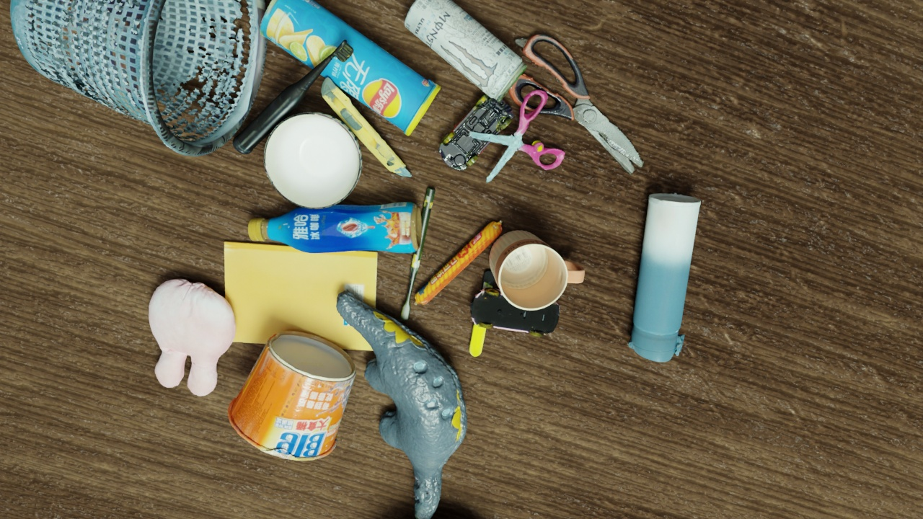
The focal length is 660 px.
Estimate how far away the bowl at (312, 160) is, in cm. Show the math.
Edge pixels: (264, 160), (361, 160)
Real size across the line of sight: about 12.1 cm
Apparent size = 361 - 264 = 97 px
Depth = focal length * real size / apparent size = 660 * 12.1 / 97 = 82.3 cm
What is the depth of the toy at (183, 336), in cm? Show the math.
Edge pixels: (195, 282), (195, 395)
Real size across the line of sight: about 15.3 cm
Apparent size = 395 - 282 = 113 px
Depth = focal length * real size / apparent size = 660 * 15.3 / 113 = 89.4 cm
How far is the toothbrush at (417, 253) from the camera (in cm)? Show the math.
Edge pixels: (431, 186), (403, 320)
Real size across the line of sight: about 18.3 cm
Apparent size = sqrt((431 - 403)^2 + (320 - 186)^2) = 137 px
Depth = focal length * real size / apparent size = 660 * 18.3 / 137 = 88.2 cm
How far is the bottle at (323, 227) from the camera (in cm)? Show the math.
Edge pixels: (248, 227), (420, 227)
Real size across the line of sight: about 22.1 cm
Apparent size = 420 - 248 = 172 px
Depth = focal length * real size / apparent size = 660 * 22.1 / 172 = 84.8 cm
